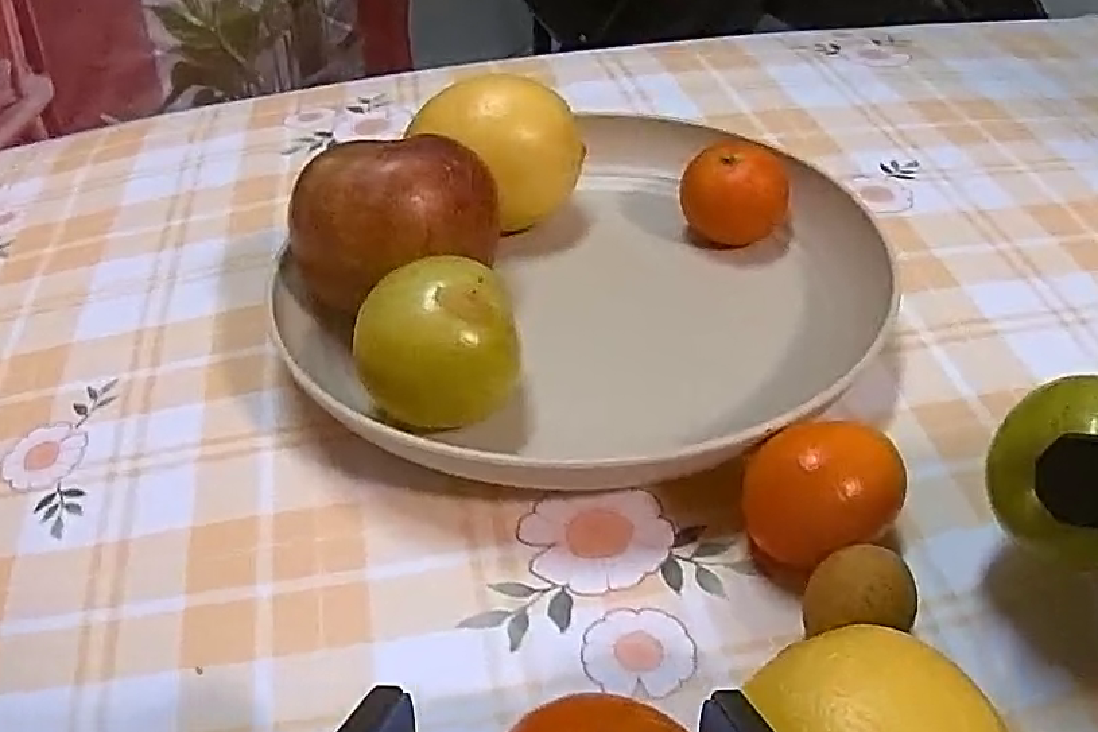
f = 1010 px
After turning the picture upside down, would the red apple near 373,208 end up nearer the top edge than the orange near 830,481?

no

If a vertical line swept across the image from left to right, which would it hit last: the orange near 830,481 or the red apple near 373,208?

the orange

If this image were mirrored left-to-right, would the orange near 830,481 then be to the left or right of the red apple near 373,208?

left

